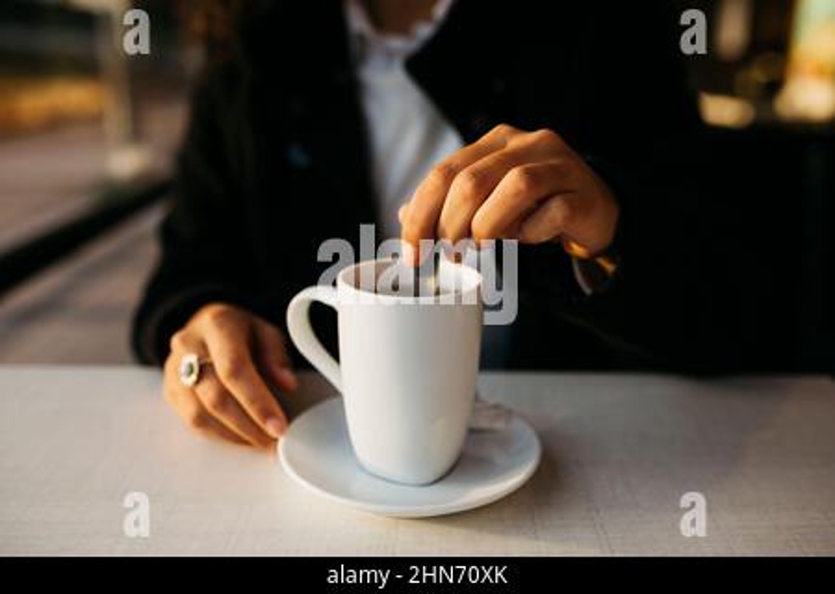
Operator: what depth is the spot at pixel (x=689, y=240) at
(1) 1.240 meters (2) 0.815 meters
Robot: (2) 0.815 meters
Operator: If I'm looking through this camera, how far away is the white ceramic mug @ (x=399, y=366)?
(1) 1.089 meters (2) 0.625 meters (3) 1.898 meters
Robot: (2) 0.625 meters
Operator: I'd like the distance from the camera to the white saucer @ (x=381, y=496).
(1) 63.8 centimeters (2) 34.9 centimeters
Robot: (1) 63.8 centimeters
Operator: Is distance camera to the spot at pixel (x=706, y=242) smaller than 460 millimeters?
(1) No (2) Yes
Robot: (1) No
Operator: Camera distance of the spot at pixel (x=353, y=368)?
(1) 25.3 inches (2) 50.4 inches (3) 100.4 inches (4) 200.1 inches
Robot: (1) 25.3 inches
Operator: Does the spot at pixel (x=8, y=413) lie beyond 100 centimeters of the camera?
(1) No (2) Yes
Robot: (1) No
